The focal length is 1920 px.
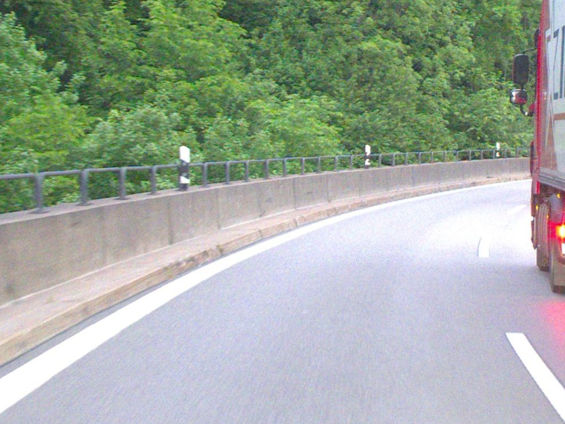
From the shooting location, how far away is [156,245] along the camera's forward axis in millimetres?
24247

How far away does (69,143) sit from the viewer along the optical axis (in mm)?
70038

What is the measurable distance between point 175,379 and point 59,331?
7.46ft

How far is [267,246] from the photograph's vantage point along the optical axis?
29.4 m

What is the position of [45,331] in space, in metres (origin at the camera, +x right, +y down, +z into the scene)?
(-1.75, 0.88, 14.27)

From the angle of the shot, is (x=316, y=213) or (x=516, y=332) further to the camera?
(x=316, y=213)

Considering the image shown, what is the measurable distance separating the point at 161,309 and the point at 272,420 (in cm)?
725

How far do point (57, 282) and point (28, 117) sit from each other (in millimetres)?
54083

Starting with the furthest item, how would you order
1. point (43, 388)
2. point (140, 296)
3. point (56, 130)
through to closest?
point (56, 130)
point (140, 296)
point (43, 388)

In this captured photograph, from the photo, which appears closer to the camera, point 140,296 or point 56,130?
point 140,296

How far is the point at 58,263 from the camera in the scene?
60.5 feet

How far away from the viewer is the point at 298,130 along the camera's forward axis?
78526mm

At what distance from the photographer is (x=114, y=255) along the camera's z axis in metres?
21.3

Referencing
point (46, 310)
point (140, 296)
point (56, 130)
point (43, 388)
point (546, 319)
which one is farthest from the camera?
point (56, 130)

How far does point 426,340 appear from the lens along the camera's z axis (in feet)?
50.8

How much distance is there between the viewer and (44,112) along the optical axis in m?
70.0

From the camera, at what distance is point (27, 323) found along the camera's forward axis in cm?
1512

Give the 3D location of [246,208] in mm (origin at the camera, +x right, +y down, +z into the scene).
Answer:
(-615, -59, 33010)

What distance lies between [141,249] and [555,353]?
9.23 m

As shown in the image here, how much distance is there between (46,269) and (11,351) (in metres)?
4.74

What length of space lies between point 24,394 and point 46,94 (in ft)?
208

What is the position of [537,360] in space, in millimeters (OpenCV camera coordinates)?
(1875, 1086, 14119)

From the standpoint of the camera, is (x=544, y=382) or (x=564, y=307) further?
(x=564, y=307)
